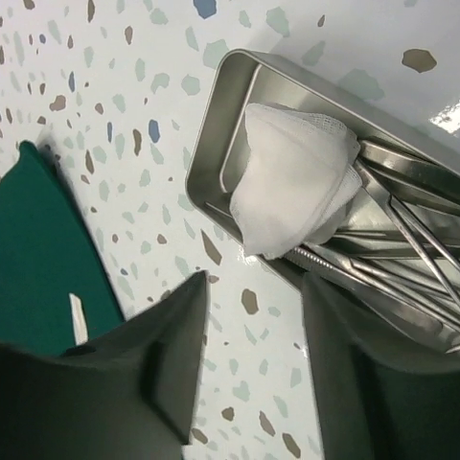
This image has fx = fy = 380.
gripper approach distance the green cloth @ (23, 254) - 193 mm.
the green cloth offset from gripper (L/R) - 287 mm to the left.
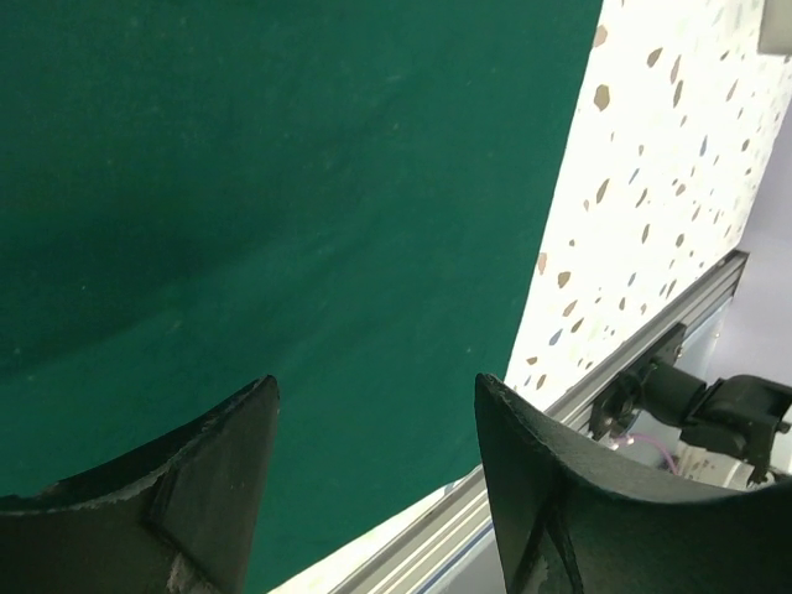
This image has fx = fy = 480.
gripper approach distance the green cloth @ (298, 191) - 75 mm.
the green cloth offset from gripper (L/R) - 32 mm to the left.
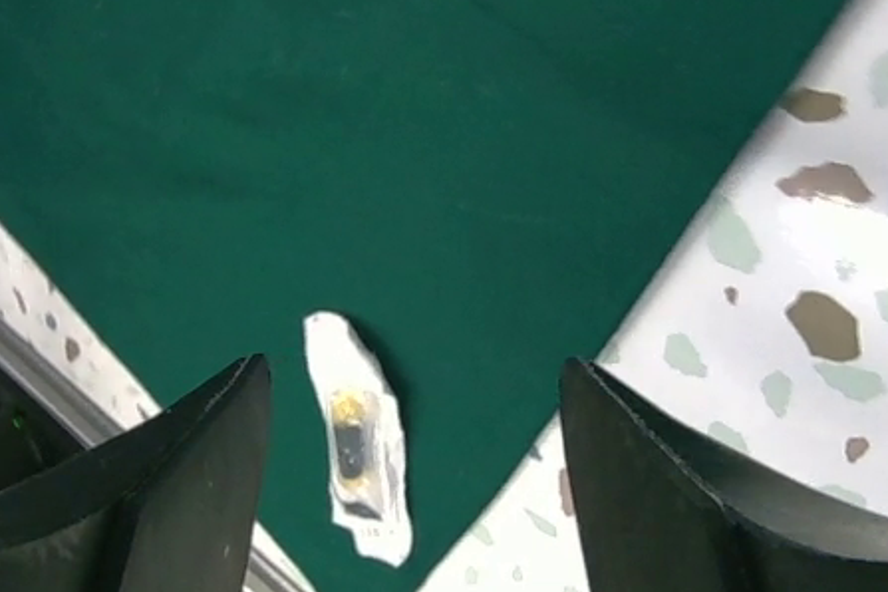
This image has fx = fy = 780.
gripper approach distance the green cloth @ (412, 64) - 138 mm.
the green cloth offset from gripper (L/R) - 2 mm to the left.
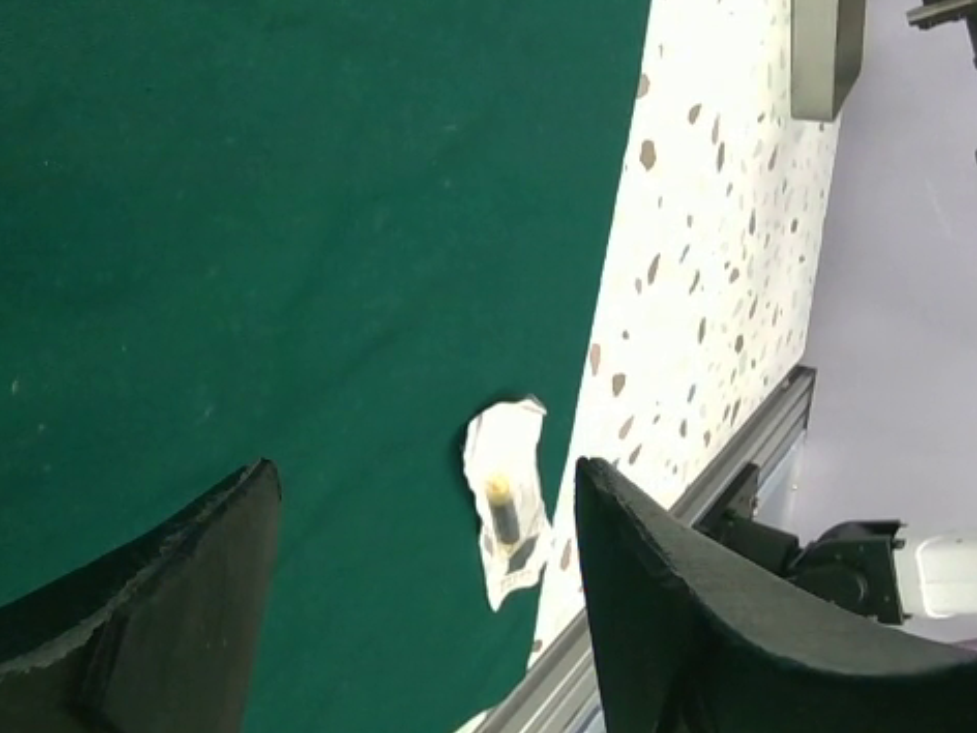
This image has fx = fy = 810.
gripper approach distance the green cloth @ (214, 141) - 92 mm.
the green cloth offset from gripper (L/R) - 57 mm to the left.
